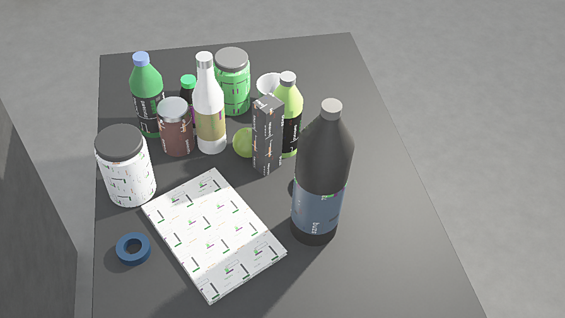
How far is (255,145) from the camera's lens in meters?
1.003

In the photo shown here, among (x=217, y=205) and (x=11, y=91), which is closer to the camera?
(x=217, y=205)

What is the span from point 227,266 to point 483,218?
148.3 centimetres

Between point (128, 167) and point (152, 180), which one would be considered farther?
point (152, 180)

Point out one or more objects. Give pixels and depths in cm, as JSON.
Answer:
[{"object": "bottle", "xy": [209, 107], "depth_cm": 97.8}, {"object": "jar", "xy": [233, 79], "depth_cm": 106.7}]

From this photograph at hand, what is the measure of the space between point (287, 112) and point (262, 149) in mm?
86

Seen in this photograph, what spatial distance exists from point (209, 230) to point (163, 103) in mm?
265

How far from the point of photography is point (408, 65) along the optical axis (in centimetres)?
268.8

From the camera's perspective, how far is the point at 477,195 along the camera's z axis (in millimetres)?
2151

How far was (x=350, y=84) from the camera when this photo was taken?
48.79 inches

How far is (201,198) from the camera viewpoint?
99.1cm

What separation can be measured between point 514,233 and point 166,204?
5.111 feet

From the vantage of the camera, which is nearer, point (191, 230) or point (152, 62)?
point (191, 230)

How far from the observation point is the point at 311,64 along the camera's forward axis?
1.282 meters

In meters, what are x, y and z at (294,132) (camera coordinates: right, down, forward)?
(0.024, -0.053, 1.031)

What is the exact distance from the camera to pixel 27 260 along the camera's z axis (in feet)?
4.484

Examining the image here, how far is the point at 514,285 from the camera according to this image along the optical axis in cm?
188.7

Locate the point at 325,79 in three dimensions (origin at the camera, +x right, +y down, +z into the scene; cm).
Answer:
(10.4, -19.0, 124.7)
